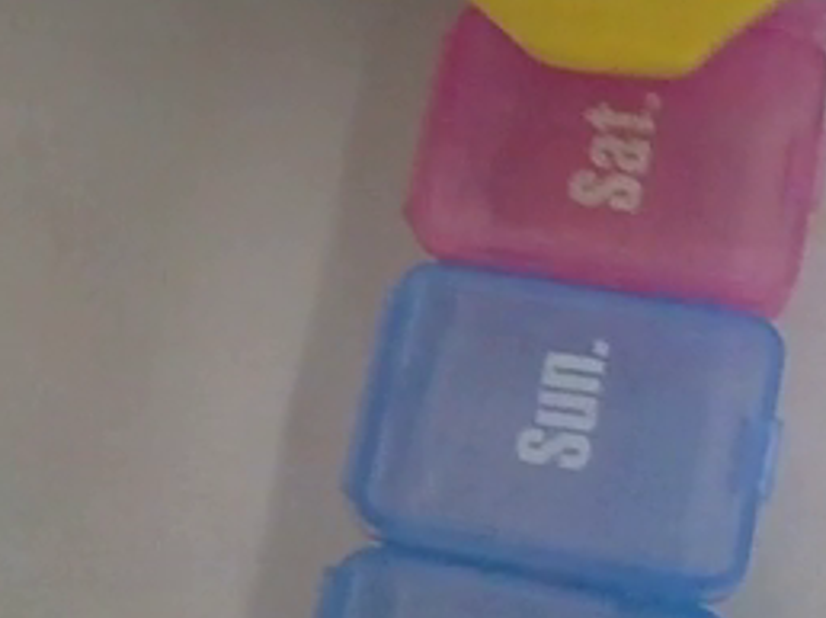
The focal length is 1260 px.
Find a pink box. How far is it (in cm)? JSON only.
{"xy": [670, 187], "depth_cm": 12.2}
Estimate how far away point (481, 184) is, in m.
0.124
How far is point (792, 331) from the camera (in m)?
0.142
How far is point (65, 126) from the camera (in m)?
0.155
